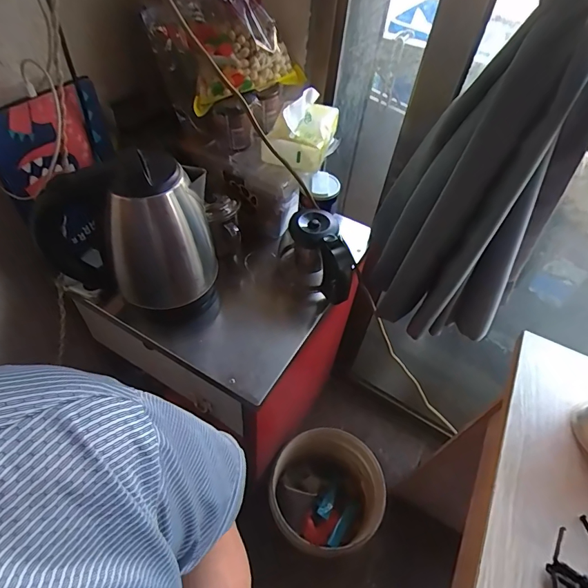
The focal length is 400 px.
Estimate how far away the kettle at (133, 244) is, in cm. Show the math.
Endpoints: (32, 233), (211, 233)
Real span ~ 25.7 cm
Span in pixels = 211 - 32 = 179 px
Depth = focal length * real span / span in pixels = 400 * 25.7 / 179 = 57.4 cm
